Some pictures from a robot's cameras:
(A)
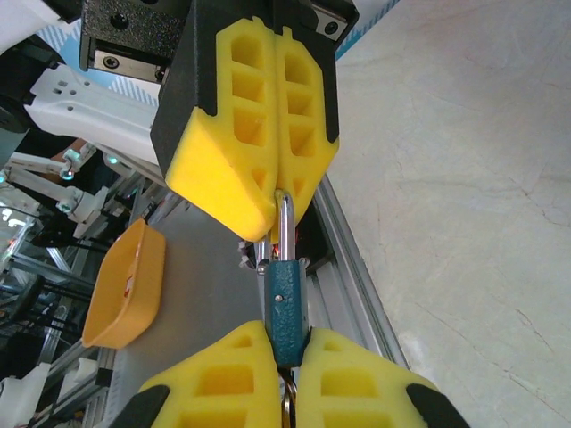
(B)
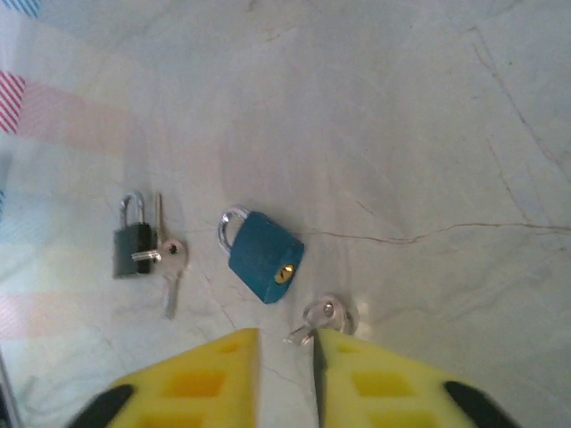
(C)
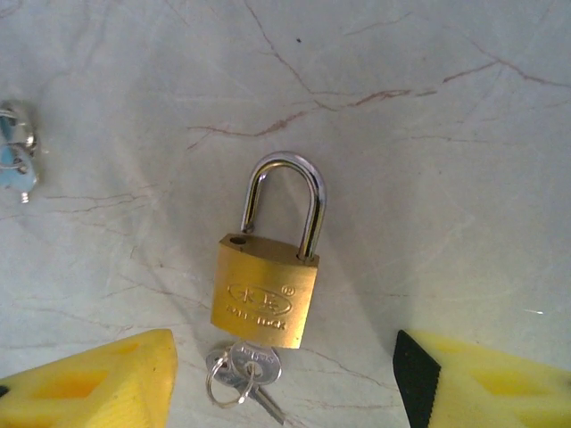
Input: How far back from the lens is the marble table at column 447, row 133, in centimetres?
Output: 7.4 cm
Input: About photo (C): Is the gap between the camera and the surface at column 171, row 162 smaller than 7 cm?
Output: No
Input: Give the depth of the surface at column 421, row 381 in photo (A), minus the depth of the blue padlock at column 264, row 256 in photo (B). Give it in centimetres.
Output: -5.7 cm
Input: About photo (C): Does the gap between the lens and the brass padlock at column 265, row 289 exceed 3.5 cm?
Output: Yes
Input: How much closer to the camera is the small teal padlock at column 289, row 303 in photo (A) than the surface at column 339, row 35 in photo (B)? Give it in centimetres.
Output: 4.2 cm
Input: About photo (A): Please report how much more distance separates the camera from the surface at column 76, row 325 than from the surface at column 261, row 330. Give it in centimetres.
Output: 291.9 cm
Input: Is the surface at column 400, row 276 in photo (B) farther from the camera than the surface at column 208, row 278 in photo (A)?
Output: No
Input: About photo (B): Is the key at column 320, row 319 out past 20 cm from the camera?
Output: No
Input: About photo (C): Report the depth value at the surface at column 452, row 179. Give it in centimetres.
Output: 7.6 cm
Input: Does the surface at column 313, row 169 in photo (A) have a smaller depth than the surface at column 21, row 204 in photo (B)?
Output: Yes
